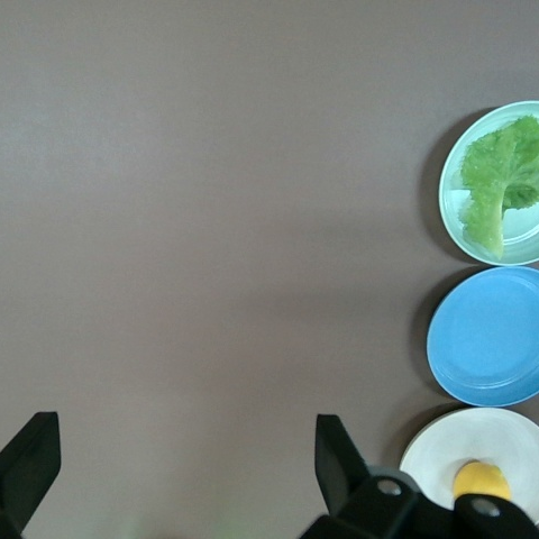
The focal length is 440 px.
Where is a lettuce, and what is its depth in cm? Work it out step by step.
Position in the image: (517, 167)
Edge pixels: (475, 141), (534, 203)
Apparent size = √((534 − 475)² + (203 − 141)²) = 86 px
Actual size ≈ 10.8 cm
Distance = focal length × actual size ÷ apparent size = 440 × 10.8 ÷ 86 = 55.3 cm
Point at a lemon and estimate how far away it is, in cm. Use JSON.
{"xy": [478, 477], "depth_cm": 59.6}
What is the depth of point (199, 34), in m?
0.513
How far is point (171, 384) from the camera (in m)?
0.609
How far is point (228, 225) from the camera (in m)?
0.561
